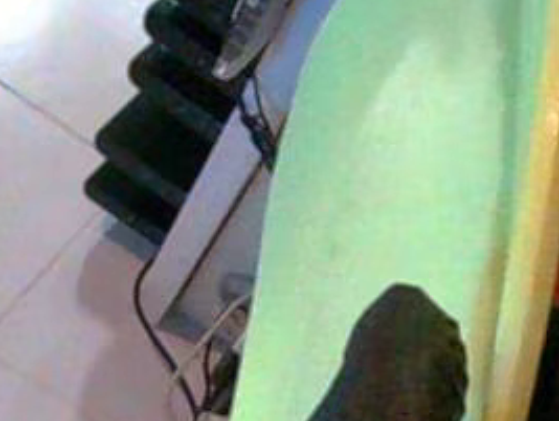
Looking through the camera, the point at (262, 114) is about 0.64 metres away.
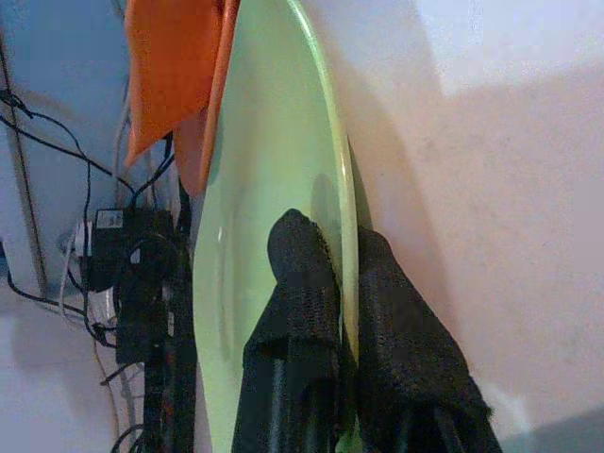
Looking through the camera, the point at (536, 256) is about 0.08 metres away.
